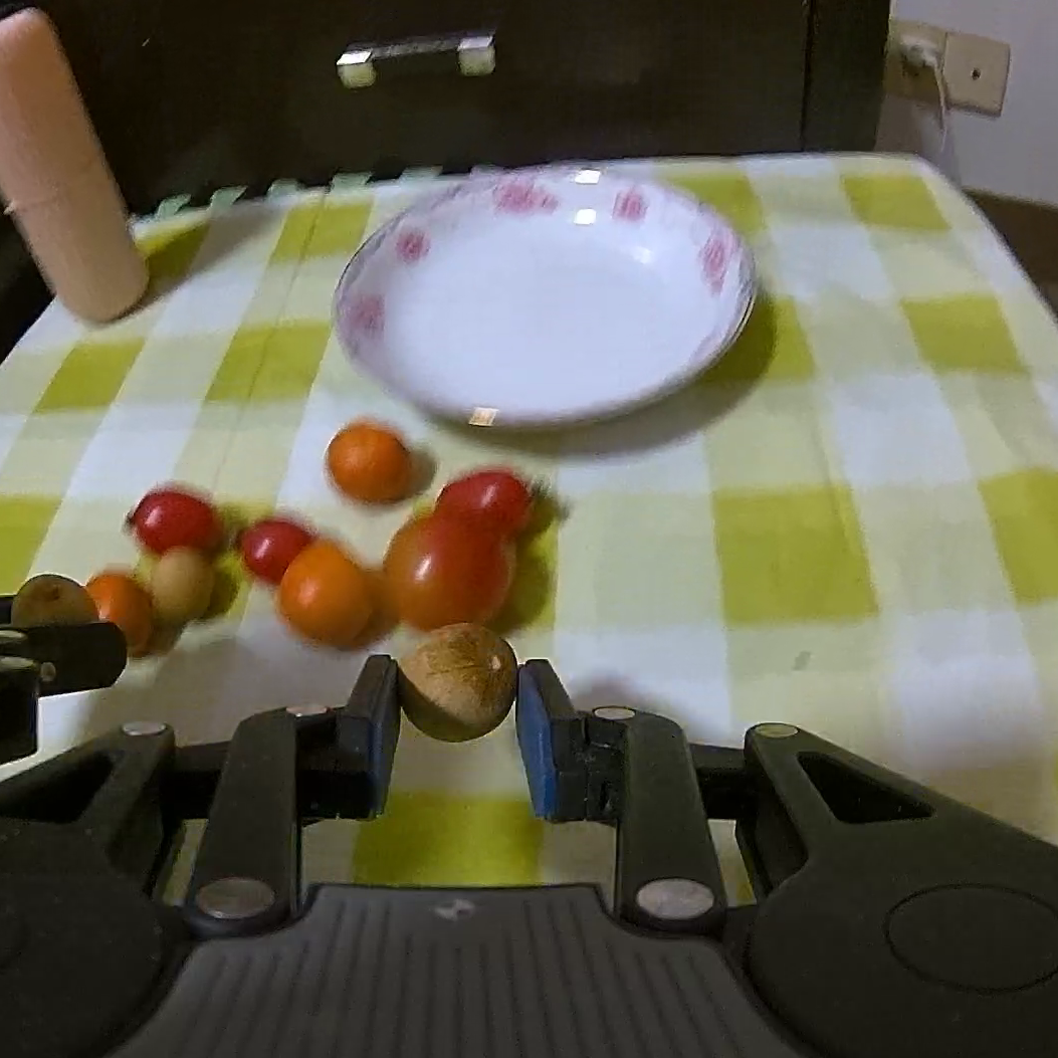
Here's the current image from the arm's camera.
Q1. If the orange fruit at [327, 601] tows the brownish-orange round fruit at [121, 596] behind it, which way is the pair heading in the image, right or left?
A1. right

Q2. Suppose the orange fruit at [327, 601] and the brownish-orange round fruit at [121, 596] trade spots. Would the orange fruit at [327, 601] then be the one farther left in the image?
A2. yes

